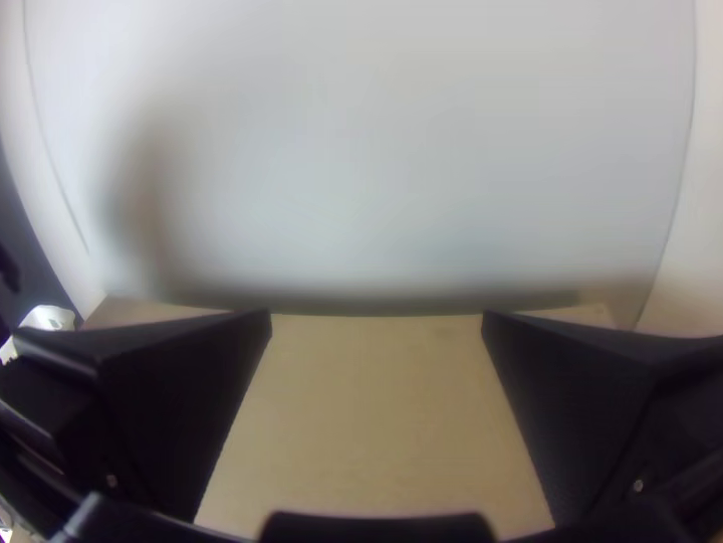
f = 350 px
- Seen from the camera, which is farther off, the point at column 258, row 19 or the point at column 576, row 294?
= point at column 576, row 294
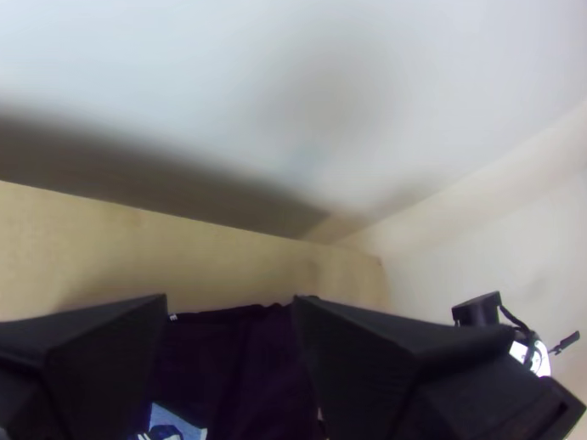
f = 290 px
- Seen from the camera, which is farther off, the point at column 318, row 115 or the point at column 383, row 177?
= point at column 383, row 177
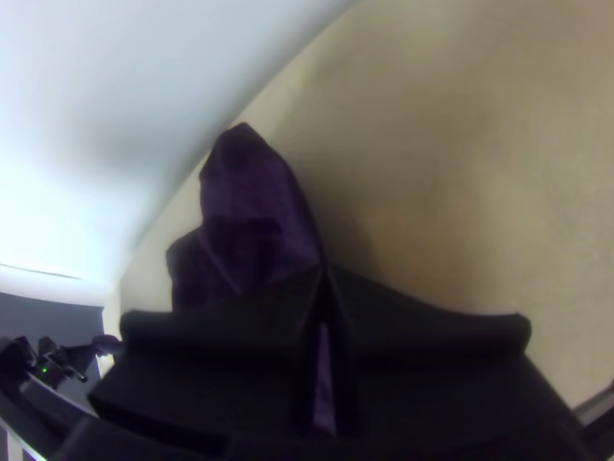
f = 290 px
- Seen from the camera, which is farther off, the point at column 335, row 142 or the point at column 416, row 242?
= point at column 335, row 142
